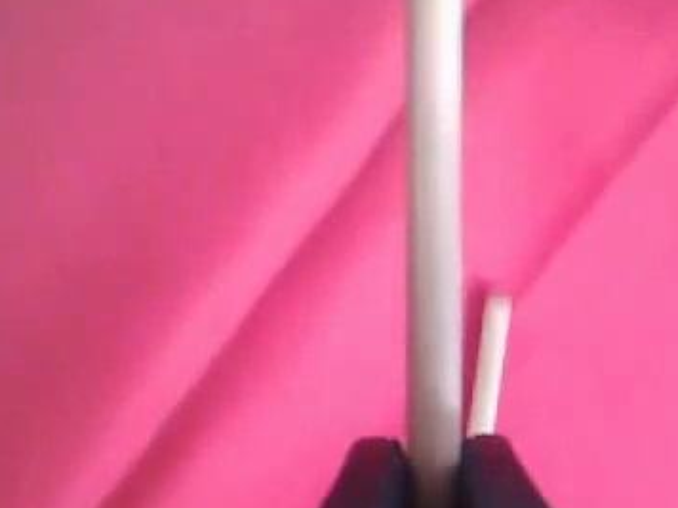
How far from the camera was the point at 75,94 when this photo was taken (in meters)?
0.282

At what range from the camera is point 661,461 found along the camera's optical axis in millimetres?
242

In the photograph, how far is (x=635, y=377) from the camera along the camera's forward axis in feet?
0.803

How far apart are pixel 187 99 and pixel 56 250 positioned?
0.190 ft

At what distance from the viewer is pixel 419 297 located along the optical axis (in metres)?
0.099

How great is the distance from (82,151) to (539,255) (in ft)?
0.443

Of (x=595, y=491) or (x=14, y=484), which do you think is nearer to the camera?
(x=595, y=491)

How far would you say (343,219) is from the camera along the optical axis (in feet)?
0.863

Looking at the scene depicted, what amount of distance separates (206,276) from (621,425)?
0.121 m

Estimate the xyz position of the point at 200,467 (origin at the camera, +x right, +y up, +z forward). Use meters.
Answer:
(-0.038, -0.059, 0.265)

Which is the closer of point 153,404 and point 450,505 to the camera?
point 450,505

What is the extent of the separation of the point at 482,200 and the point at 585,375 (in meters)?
0.055

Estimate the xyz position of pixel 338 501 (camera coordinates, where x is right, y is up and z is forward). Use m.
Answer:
(0.000, -0.026, 0.099)

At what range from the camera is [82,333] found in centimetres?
27.6

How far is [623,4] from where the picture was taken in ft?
0.820

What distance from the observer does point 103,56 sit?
28.1cm

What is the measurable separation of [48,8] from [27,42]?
1.2 cm

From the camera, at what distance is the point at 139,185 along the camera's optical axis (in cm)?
27.6

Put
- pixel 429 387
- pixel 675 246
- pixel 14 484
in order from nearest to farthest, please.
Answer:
pixel 429 387 → pixel 675 246 → pixel 14 484

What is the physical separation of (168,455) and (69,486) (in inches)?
1.15

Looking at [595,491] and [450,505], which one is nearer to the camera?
[450,505]

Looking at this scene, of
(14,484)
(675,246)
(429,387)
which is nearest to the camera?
(429,387)

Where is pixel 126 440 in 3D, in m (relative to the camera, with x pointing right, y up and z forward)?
(-0.059, -0.052, 0.270)
